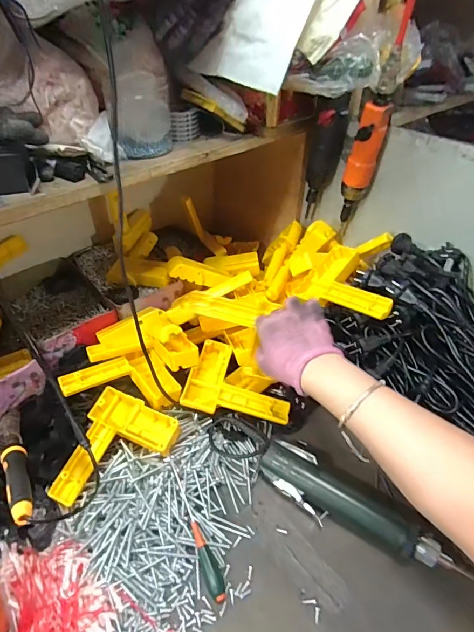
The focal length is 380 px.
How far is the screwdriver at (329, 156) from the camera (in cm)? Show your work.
Opposite edges: (336, 98), (306, 220)
Physical size across the line of sight ≈ 20.8 cm
Apparent size = √((336 - 306)² + (220 - 98)²) = 126 px
Distance = focal length × physical size / apparent size = 380 × 20.8 / 126 = 62.7 cm
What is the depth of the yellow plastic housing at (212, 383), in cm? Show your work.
Opposite edges: (188, 375), (290, 407)
Physical size across the line of sight ≈ 15.1 cm
Apparent size = √((290 - 188)² + (407 - 375)²) = 107 px
Distance = focal length × physical size / apparent size = 380 × 15.1 / 107 = 53.6 cm
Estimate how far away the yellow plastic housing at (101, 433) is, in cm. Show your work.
Opposite edges: (128, 394), (68, 508)
Physical size across the line of sight ≈ 15.8 cm
Apparent size = √((128 - 68)² + (508 - 394)²) = 129 px
Distance = focal length × physical size / apparent size = 380 × 15.8 / 129 = 46.5 cm
